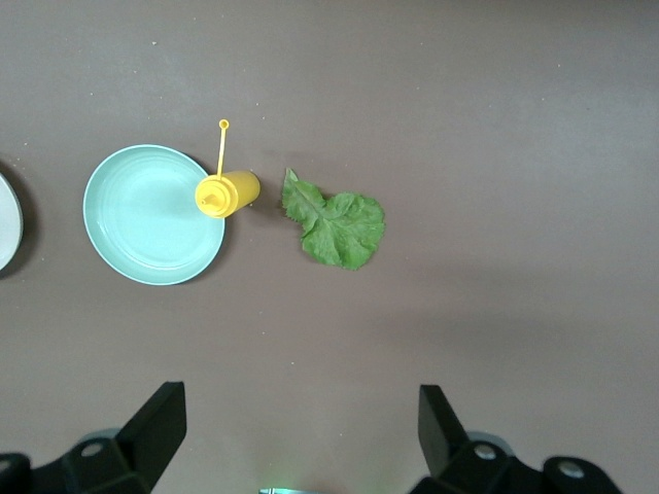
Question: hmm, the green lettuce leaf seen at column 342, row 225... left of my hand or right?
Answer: Right.

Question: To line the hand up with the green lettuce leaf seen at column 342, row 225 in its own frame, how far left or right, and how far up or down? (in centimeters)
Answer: 2.9 centimeters to the right and 4.5 centimeters up.

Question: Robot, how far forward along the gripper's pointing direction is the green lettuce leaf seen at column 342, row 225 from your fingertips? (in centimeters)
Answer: 41.6 centimeters.

